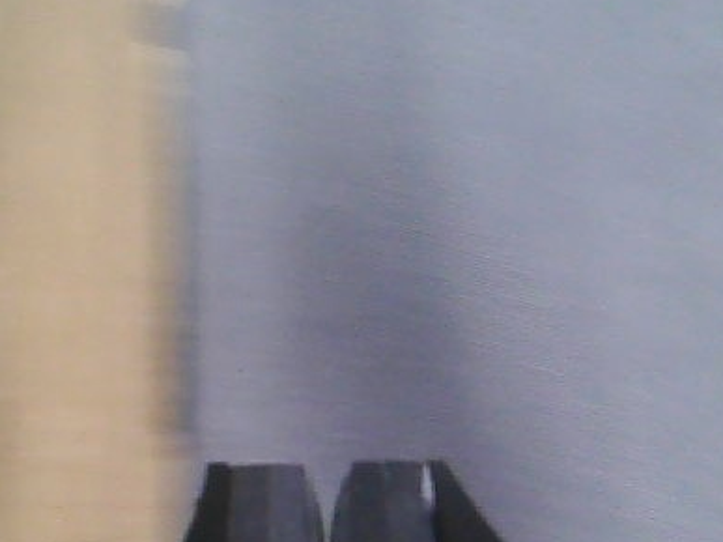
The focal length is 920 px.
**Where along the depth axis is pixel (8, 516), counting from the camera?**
Roughly 191 mm from the viewpoint.

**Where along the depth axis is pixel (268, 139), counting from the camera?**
Roughly 365 mm from the viewpoint.

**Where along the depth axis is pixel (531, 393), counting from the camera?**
Roughly 333 mm from the viewpoint.

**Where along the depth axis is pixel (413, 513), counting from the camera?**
Roughly 100 mm from the viewpoint.

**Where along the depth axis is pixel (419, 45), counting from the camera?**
Roughly 379 mm from the viewpoint.

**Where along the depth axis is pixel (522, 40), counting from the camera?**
Roughly 379 mm from the viewpoint.

